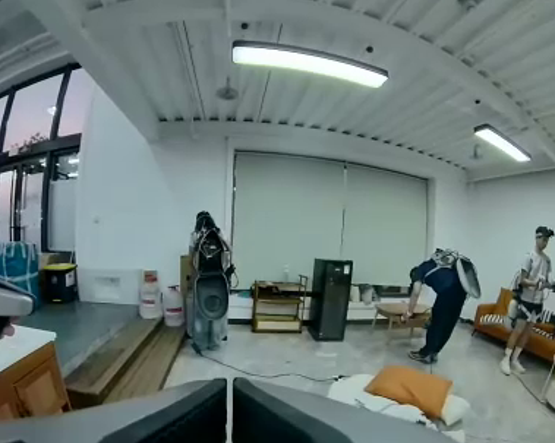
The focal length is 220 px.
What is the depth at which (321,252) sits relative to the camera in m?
3.44

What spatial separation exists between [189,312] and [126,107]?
2.41 m

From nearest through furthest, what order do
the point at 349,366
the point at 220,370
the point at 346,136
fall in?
the point at 220,370
the point at 349,366
the point at 346,136

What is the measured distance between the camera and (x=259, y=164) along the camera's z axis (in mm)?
3418

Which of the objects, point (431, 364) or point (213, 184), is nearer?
point (431, 364)

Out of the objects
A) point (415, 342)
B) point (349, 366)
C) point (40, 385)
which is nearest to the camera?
point (40, 385)

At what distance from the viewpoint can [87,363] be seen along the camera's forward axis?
1.11m

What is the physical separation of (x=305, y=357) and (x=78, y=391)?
2138mm

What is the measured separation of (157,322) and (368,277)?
326.4 cm

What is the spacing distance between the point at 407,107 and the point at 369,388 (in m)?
2.99

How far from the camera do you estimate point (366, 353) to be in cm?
233.6

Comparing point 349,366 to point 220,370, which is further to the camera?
point 349,366

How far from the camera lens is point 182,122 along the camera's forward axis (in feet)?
9.96

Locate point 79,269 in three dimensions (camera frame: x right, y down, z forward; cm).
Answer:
(-288.3, 56.5, 244.0)

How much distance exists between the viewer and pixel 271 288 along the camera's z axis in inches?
122.92

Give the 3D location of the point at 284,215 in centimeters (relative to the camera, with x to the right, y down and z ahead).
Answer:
(11.0, -8.9, 339.2)

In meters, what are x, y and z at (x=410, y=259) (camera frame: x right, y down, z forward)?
(2.392, 0.574, 3.789)

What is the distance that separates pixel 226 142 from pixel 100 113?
2157mm

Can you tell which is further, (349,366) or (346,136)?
(346,136)

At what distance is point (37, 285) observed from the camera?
1840 mm

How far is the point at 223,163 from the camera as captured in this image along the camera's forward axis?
3175mm

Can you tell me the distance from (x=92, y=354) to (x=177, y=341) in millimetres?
917

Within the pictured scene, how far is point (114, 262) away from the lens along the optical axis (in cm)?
265.6
